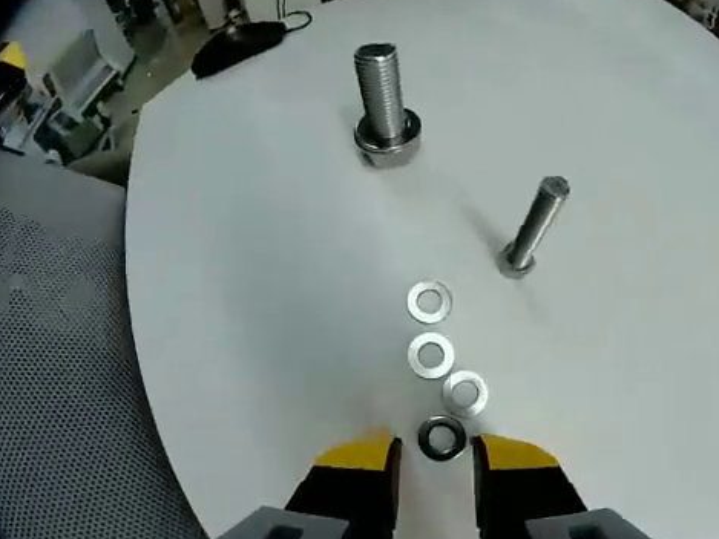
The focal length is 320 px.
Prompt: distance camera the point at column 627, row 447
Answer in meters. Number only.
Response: 0.093

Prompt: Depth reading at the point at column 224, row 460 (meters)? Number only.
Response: 0.134

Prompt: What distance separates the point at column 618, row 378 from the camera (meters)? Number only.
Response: 0.107

